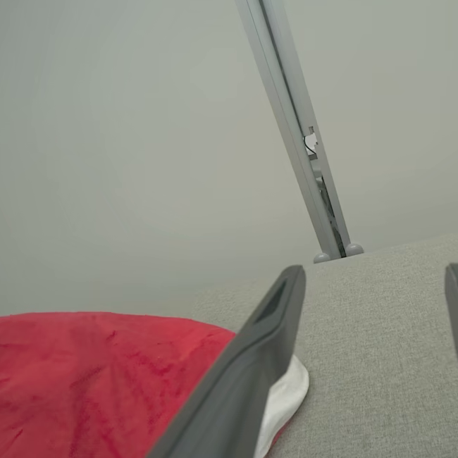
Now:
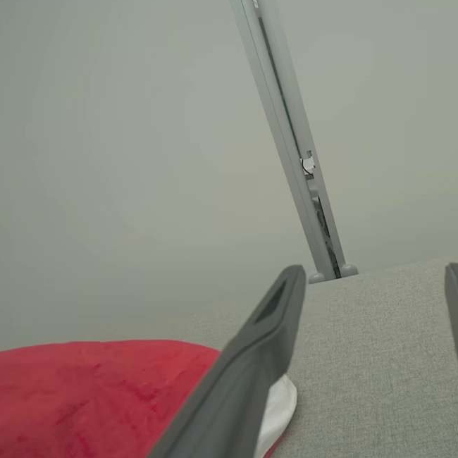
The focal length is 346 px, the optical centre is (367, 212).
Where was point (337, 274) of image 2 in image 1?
[342, 253]
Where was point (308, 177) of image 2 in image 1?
[312, 157]
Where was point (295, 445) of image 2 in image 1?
[303, 426]
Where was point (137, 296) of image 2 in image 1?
[144, 279]
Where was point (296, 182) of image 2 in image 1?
[299, 160]
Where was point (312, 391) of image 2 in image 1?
[319, 371]
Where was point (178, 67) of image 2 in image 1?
[174, 43]
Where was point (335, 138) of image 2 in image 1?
[338, 114]
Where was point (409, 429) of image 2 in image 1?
[421, 409]
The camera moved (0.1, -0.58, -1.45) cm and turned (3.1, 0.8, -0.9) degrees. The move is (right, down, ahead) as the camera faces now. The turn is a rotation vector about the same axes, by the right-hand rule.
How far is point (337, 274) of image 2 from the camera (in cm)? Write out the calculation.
Match in image 1: (342, 253)
Lens distortion: small
With the camera's turn undone = (342, 253) rotated by (-3.1, -0.8, 0.9) degrees = (336, 272)
Parallax in y = 272 - 274 = -2 px, too small to triangulate
Depth ≈ 79.7 cm
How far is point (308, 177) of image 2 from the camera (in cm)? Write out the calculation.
Match in image 1: (312, 157)
Lens distortion: small
With the camera's turn undone = (312, 157) rotated by (-3.1, -0.8, 0.9) degrees = (308, 175)
Parallax in y = 175 - 177 = -2 px, too small to triangulate
Depth ≈ 71.8 cm
